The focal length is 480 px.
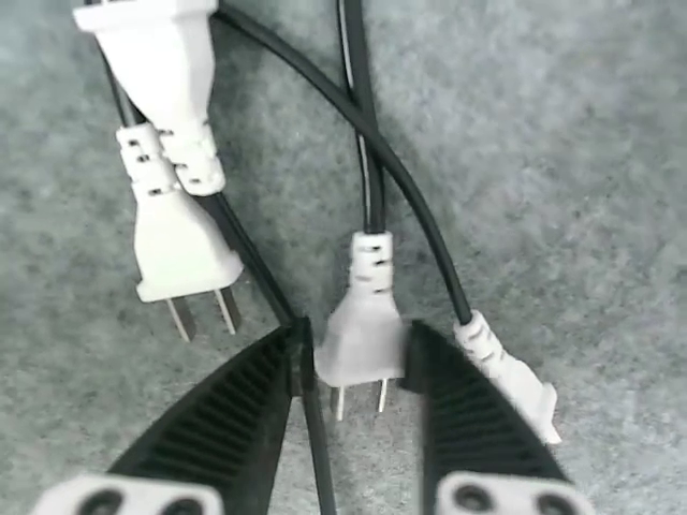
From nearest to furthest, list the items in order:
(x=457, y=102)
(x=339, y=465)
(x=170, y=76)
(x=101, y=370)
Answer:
(x=170, y=76) < (x=457, y=102) < (x=101, y=370) < (x=339, y=465)

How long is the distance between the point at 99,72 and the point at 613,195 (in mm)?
131

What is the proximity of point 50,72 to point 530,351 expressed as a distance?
0.147 meters

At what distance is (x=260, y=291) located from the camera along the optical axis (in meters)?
0.134

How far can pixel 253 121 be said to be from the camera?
0.382 feet

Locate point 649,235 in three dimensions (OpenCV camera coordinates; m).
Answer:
(0.083, -0.006, 0.136)

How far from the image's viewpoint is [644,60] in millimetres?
116

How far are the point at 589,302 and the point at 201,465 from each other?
11.6 centimetres

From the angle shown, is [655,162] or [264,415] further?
[655,162]

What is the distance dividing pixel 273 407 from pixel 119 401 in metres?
0.074

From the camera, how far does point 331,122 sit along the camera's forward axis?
11.8 cm

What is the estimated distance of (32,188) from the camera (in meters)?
0.120

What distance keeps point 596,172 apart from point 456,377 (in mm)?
66

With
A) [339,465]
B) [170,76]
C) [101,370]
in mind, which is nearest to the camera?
[170,76]

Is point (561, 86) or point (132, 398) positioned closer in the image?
point (561, 86)

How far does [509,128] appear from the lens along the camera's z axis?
0.121 meters

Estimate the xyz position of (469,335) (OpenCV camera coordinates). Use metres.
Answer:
(0.033, 0.022, 0.138)

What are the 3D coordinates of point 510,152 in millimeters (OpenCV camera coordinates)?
(40, -27, 124)

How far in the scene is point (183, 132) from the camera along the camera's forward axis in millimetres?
102

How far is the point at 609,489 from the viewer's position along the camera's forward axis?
178mm

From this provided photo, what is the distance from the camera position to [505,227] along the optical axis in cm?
13.2

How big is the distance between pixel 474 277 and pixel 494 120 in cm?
4.3
